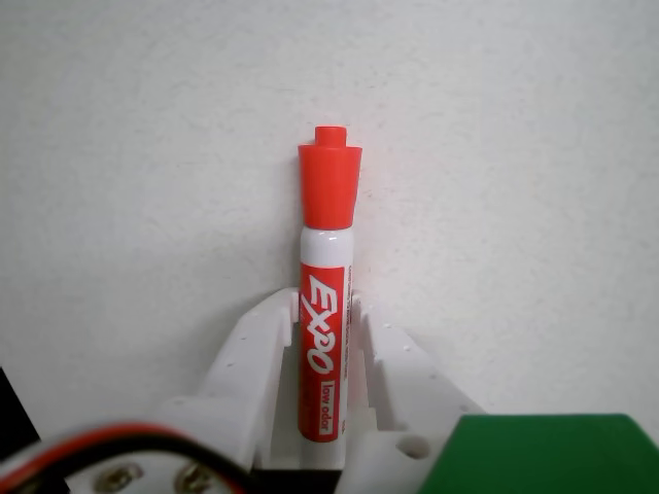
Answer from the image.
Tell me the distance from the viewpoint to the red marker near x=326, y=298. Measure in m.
The red marker near x=326, y=298 sits about 0.133 metres away.
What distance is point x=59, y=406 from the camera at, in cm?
I'd estimate 16.8 centimetres.
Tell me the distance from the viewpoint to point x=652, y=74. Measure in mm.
About 128 millimetres.
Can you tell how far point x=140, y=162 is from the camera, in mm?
The depth is 141 millimetres.
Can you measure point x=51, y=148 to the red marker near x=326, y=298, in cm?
Approximately 12.3 centimetres.
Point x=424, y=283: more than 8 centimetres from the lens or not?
yes
